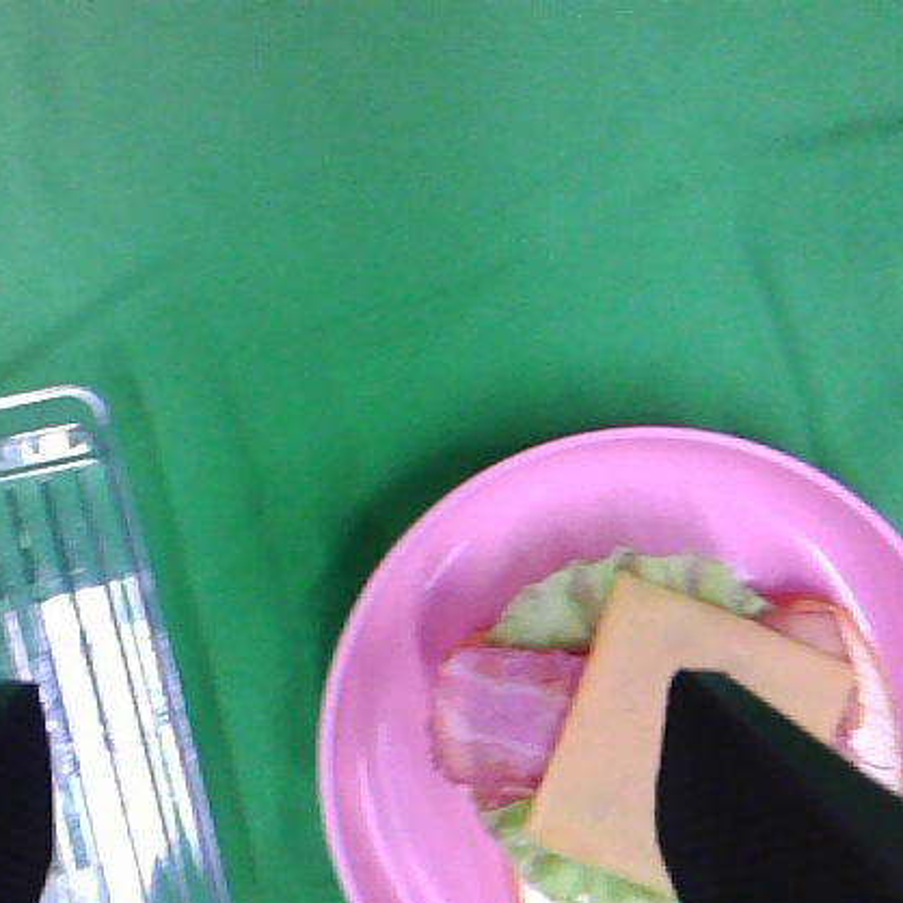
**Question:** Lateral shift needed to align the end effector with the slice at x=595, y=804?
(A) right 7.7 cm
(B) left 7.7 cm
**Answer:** A

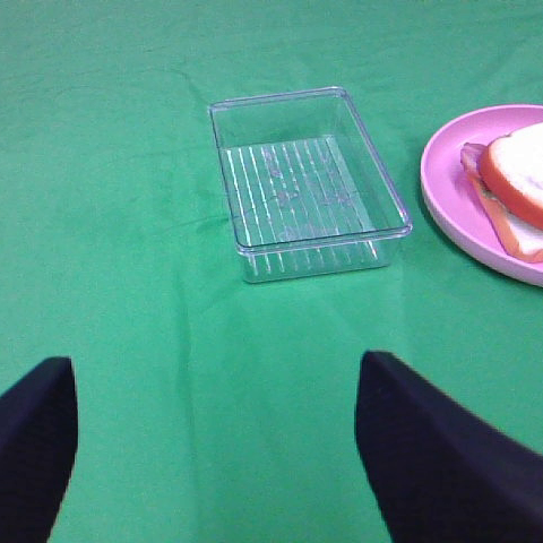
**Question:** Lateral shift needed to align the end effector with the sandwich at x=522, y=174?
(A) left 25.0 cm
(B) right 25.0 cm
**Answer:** B

